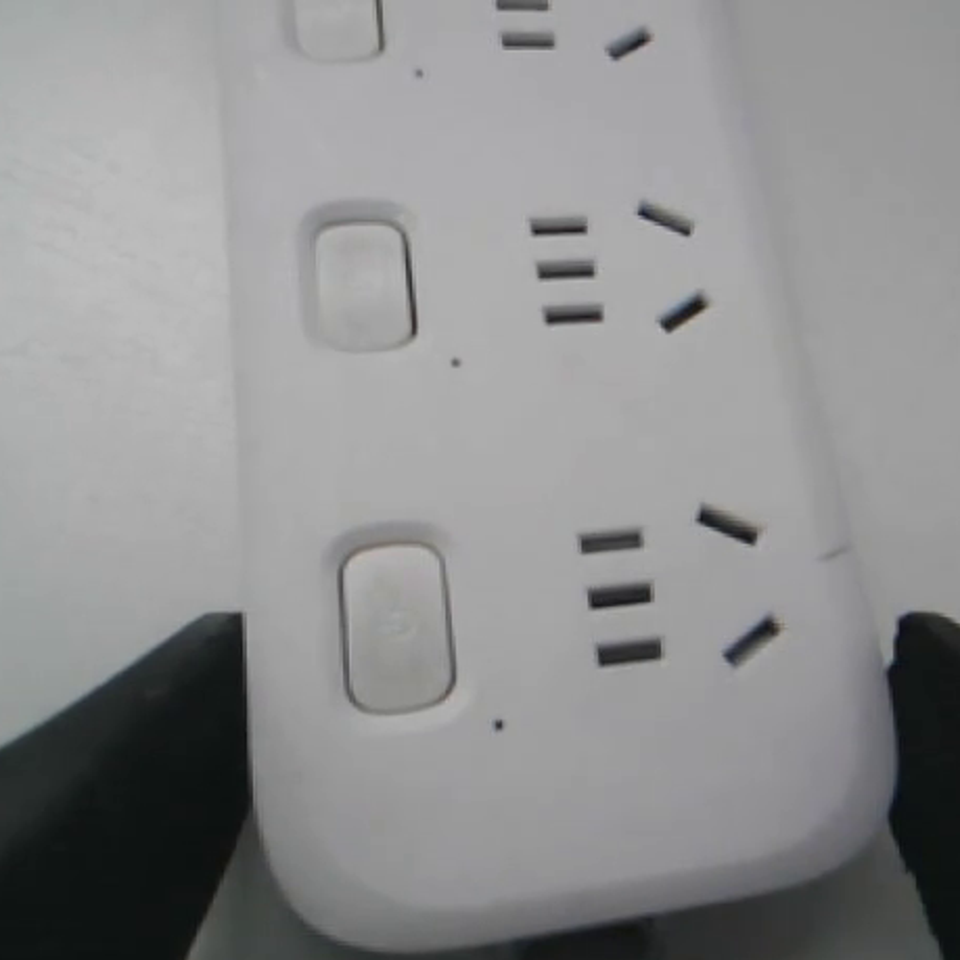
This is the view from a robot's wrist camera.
To point right at the power strip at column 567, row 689, I need to shift 2 millimetres left and 11 millimetres up.
